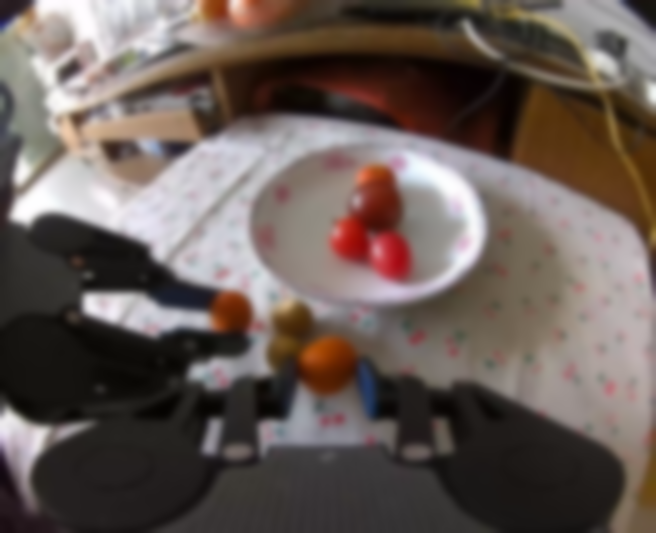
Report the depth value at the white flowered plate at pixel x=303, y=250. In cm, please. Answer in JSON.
{"answer_cm": 23.3}
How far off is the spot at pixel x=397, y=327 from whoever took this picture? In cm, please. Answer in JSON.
{"answer_cm": 19.8}
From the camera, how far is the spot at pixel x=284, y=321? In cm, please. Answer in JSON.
{"answer_cm": 18.8}
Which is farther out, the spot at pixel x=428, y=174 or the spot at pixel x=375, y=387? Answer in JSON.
{"answer": "spot at pixel x=428, y=174"}
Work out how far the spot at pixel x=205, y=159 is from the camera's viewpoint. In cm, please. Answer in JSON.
{"answer_cm": 34.8}
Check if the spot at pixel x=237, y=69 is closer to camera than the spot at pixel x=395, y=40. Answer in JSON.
{"answer": false}
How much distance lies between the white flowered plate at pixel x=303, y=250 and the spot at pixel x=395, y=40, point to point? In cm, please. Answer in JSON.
{"answer_cm": 22.9}
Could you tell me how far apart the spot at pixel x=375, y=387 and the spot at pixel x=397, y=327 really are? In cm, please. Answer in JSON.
{"answer_cm": 10.3}
